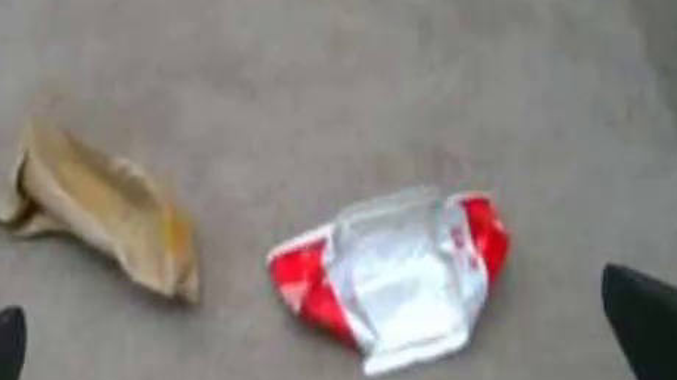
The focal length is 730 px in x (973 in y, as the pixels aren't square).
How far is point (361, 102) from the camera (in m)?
0.640
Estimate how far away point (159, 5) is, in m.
0.793
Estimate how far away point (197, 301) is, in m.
0.490
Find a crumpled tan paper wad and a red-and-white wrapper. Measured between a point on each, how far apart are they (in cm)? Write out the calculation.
Crumpled tan paper wad: at (100, 205), depth ≈ 51.0 cm
Red-and-white wrapper: at (395, 271), depth ≈ 46.0 cm
Gap in the image plane ≈ 19.9 cm
Depth gap = 51.0 - 46.0 = 5.0 cm
Straight-line distance = sqrt(gap in the image plane^2 + depth gap^2) = sqrt(19.9^2 + 5.0^2) = 20.5 cm
